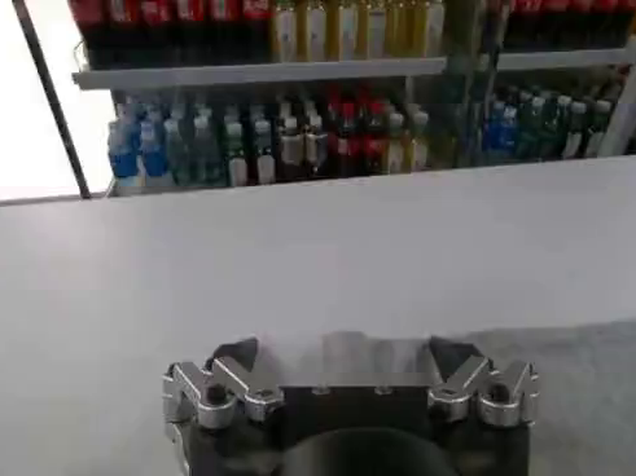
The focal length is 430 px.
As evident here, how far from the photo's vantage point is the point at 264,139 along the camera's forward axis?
1121 millimetres

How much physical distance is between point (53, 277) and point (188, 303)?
0.318 ft

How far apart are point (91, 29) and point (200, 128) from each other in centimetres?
30.4

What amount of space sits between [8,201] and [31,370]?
194.2cm

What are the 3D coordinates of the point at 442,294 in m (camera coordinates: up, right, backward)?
(-0.034, 0.076, -0.261)

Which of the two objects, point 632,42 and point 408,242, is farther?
point 632,42

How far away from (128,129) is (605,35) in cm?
129.4

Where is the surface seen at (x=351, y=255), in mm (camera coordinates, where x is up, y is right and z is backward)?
(-12, 23, -294)

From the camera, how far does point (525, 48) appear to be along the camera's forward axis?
1110 millimetres

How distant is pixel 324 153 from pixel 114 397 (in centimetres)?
101.6

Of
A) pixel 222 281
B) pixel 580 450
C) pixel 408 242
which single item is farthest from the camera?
pixel 408 242

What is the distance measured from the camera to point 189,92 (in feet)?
3.970

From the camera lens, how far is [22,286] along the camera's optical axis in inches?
10.51

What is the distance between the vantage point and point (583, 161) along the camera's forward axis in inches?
16.43

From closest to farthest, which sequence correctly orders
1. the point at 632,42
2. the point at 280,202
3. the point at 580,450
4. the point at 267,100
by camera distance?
1. the point at 580,450
2. the point at 280,202
3. the point at 632,42
4. the point at 267,100

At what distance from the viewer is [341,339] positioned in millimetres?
232

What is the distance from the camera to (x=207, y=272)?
27.9cm

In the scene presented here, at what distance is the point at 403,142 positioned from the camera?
3.908 ft

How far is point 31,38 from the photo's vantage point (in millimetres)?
830

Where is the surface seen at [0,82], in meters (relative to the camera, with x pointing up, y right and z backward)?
(0.553, -1.124, -1.510)

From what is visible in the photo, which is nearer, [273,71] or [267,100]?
[273,71]

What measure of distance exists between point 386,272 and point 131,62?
946mm

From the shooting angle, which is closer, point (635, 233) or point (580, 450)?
point (580, 450)
